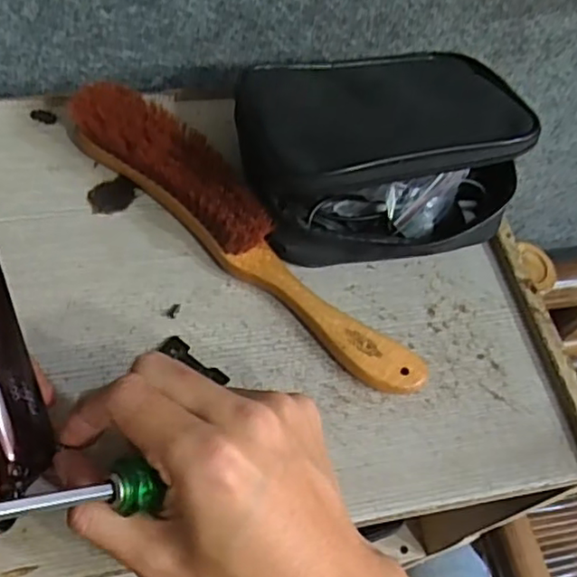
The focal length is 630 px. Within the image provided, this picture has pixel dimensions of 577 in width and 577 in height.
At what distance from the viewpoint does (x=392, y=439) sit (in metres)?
0.336

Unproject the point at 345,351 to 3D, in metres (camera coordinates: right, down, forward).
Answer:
(0.031, 0.035, 0.347)

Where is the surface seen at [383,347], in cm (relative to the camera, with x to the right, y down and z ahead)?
(5.3, 3.3, 34.9)

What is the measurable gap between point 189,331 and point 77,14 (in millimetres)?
229

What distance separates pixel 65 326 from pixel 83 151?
0.127 meters

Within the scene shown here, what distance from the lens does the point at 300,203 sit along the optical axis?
388mm

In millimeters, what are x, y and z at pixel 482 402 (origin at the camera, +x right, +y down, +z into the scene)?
(109, 64, 355)

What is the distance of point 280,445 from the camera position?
0.256 m

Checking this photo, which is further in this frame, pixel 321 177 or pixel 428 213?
pixel 428 213

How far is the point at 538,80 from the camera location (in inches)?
22.06

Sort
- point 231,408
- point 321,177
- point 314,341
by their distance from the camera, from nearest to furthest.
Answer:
point 231,408, point 321,177, point 314,341

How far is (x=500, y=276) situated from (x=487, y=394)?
82mm

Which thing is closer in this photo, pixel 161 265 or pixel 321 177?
pixel 321 177

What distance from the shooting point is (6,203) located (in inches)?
14.87

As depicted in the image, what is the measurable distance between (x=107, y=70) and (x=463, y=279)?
292 mm

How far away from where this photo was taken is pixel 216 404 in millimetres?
256

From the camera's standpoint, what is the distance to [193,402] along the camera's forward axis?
10.09 inches

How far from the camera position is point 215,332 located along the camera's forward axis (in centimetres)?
35.7

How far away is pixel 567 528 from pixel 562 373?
2.340 ft

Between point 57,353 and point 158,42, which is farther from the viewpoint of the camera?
point 158,42

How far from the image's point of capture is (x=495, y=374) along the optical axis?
365 millimetres

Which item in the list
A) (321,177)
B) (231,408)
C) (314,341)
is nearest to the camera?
(231,408)
